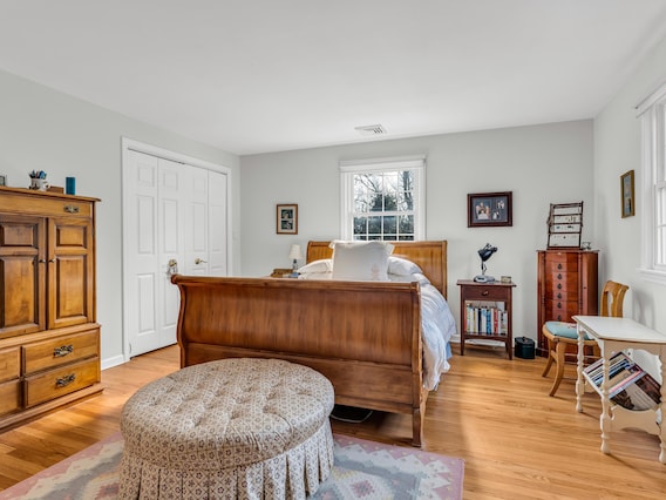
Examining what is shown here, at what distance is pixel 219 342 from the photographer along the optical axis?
8.29 feet

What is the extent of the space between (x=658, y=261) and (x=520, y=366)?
1.48 metres

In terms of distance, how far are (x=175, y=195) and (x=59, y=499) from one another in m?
3.23

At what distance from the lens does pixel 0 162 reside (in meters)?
2.75

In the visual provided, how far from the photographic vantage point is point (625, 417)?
6.79 feet

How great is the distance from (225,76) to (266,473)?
266 centimetres

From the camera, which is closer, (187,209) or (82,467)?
(82,467)

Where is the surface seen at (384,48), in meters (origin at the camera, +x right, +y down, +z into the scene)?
(0.33, -1.32, 2.44)

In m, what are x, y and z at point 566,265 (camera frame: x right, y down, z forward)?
(2.18, 0.15, 3.46)

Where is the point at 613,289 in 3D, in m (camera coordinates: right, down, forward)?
(2.13, 0.30, 2.81)

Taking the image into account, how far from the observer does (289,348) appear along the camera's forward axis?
2349 mm

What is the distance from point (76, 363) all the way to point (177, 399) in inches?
64.4

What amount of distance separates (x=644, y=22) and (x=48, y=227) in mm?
3999

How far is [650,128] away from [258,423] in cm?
317

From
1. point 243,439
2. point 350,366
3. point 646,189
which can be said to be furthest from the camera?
point 646,189

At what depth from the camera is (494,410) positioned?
257 centimetres

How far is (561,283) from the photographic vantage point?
3.49 metres

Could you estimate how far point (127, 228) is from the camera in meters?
3.72

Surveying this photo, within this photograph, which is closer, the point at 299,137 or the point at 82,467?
the point at 82,467

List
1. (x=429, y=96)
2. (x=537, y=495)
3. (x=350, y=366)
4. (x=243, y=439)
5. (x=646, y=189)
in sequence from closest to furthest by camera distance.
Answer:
(x=243, y=439)
(x=537, y=495)
(x=350, y=366)
(x=646, y=189)
(x=429, y=96)

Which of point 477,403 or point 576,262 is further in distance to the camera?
point 576,262

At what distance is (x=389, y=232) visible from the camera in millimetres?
4683

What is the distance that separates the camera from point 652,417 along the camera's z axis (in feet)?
6.64
